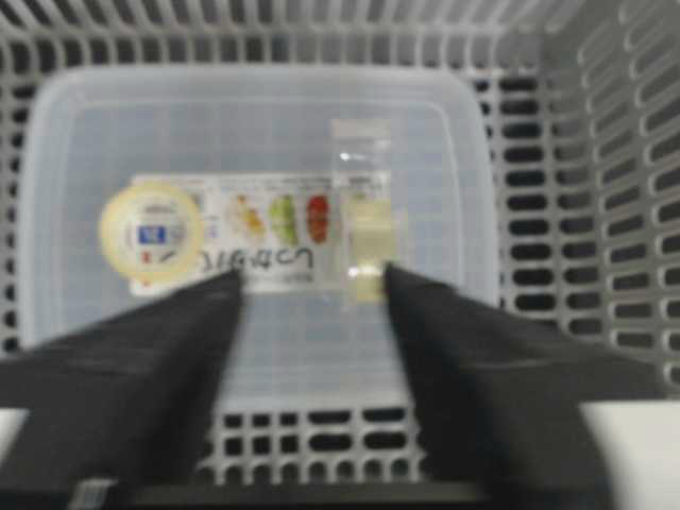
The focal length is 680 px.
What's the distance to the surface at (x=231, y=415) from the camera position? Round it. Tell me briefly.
Depth: 14 in.

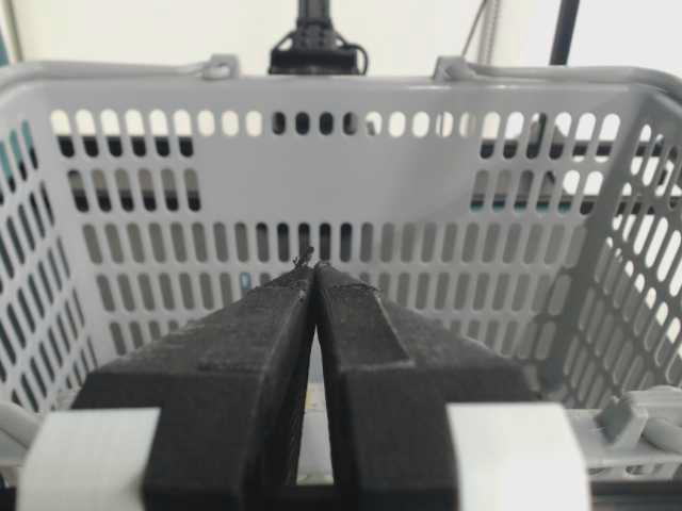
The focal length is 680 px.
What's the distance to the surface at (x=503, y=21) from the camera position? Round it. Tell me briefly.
Depth: 43 in.

